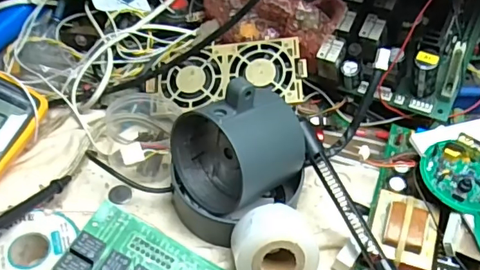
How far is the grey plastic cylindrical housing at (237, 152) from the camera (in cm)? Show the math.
Endpoints: (230, 81), (228, 246)
Physical span ≈ 12.8 cm
Span in the image = sqrt((230 - 228)^2 + (246 - 81)^2) = 165 px
Focal length ≈ 500 px
Depth = focal length * physical span / span in the image = 500 * 12.8 / 165 = 38.8 cm
